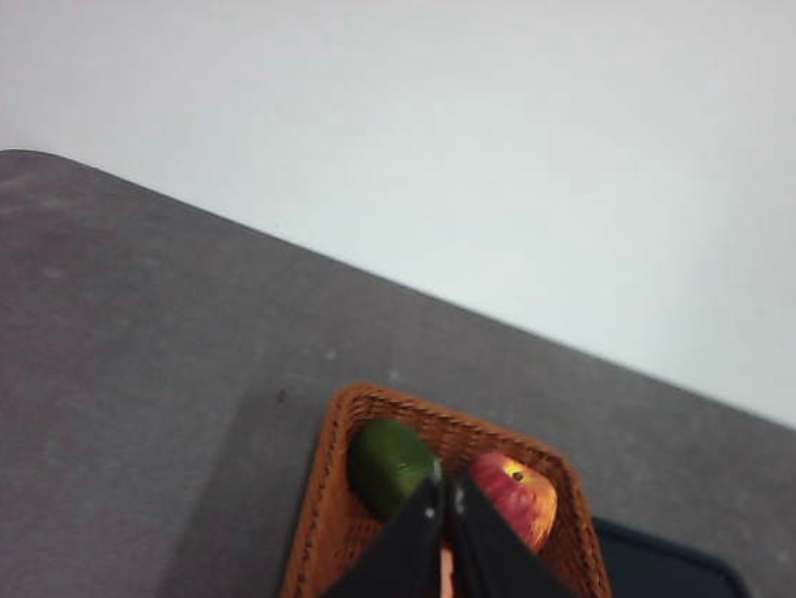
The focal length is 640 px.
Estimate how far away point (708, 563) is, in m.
0.566
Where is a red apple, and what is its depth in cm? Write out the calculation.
Location: (524, 496)
Endpoints: (488, 452), (550, 528)
Size in the image = √((550 − 488)² + (528 − 452)²) = 98 px
True size ≈ 6.4 cm
Depth = focal length × true size / size in the image = 640 × 6.4 / 98 = 41.8 cm
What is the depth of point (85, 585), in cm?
34.3
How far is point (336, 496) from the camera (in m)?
0.405
